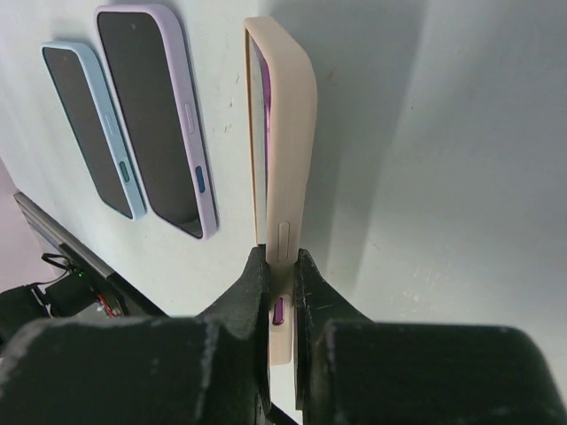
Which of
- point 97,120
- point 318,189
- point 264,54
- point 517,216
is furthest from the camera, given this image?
point 97,120

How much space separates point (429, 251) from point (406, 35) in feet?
0.28

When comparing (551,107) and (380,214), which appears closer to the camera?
(551,107)

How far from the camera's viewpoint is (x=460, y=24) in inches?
4.03

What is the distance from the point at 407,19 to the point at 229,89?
0.10 metres

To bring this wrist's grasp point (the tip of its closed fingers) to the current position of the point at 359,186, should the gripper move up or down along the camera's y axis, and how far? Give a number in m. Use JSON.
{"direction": "up", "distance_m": 0.029}

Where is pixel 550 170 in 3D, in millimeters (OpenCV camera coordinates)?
(81, -14, 105)

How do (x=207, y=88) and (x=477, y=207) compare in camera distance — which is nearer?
(x=477, y=207)

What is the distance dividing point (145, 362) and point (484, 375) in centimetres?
3.1

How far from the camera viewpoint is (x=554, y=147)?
102 mm

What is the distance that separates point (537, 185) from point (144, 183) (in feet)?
0.81

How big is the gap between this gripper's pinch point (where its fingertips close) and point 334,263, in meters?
0.05

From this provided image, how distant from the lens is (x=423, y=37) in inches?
4.34

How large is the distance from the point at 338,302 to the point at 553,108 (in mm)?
83

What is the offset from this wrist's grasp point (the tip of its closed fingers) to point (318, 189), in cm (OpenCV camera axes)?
(1.6, -2.9, 2.1)

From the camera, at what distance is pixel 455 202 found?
12.9 cm

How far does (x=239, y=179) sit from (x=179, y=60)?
7.2cm

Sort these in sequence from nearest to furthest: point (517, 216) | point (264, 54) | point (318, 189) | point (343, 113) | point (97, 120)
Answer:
point (264, 54), point (517, 216), point (343, 113), point (318, 189), point (97, 120)

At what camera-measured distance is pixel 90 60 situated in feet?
0.80

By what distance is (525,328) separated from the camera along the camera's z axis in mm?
135

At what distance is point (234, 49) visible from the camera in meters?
0.16

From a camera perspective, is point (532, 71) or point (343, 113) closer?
point (532, 71)

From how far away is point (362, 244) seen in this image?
0.17m

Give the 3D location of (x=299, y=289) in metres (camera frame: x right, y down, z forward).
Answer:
(0.004, 0.022, 0.100)

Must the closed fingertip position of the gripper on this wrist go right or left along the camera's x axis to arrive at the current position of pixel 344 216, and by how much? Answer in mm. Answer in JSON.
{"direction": "right", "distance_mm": 29}

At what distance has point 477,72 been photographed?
0.10 m

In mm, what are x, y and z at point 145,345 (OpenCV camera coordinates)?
(-13, 12, 33)
